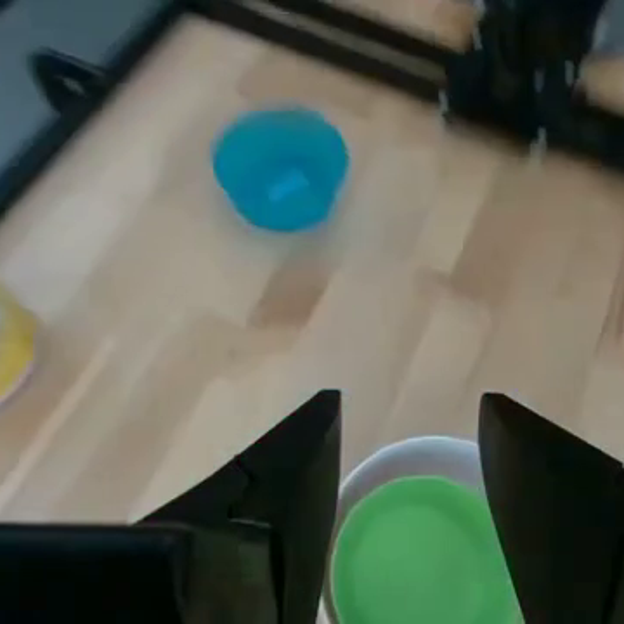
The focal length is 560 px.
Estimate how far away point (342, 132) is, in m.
0.574
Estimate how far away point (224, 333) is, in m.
0.467
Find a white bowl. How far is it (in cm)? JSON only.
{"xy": [434, 456], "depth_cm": 37.0}
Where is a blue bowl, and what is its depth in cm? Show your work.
Position in the image: (279, 153)
Edges: (215, 169), (345, 169)
Size in pixels = 345 - 215 = 130 px
Real size ~ 11.8 cm
Distance = focal length * real size / size in pixels = 560 * 11.8 / 130 = 50.8 cm
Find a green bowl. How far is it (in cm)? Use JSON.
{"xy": [418, 564], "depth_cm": 37.2}
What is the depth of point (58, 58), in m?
0.544
